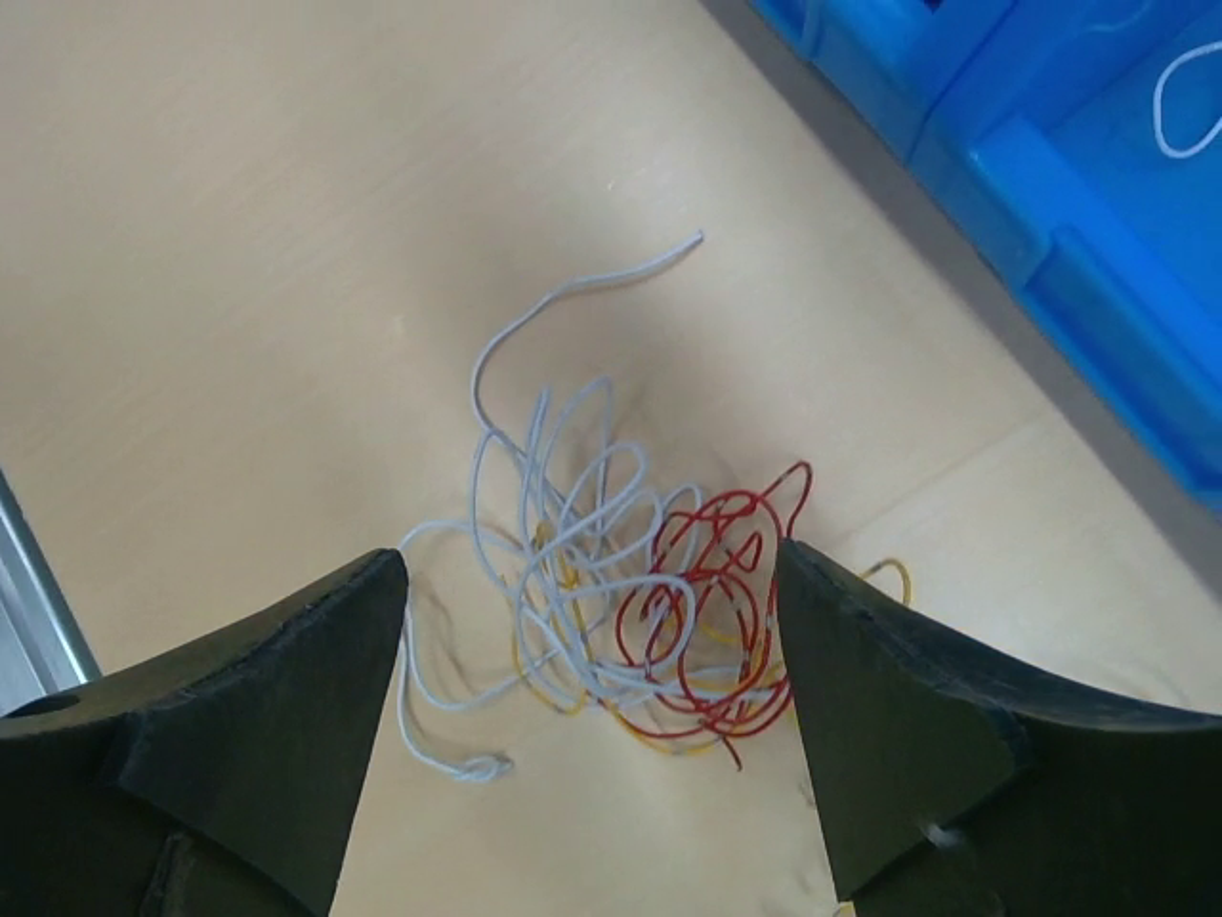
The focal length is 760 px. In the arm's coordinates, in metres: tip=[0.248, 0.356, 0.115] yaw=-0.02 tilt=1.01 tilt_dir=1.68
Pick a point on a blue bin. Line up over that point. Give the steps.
Blue bin: pixel (1028, 134)
Going straight down, the gripper lands at: (656, 558)
Gap right in the image ≈ 0.094 m
Gap up in the image ≈ 0.093 m
Image right, in the arm's axes = (cos(yaw), sin(yaw)) = (cos(-0.02), sin(-0.02)) = (1.000, -0.020)
Image up, in the arm's axes = (-sin(yaw), cos(yaw)) = (0.020, 1.000)
Move = gap right × image right + gap up × image up = 0.094 × (1.000, -0.020) + 0.093 × (0.020, 1.000) = (0.096, 0.091) m
Target = tip + move = (0.248, 0.356) + (0.096, 0.091) = (0.344, 0.447) m
Length of the move = √(0.096² + 0.091²) = 0.132 m
Lined up to begin with (within 0.02 m)? 0.132 ≥ 0.02, so no
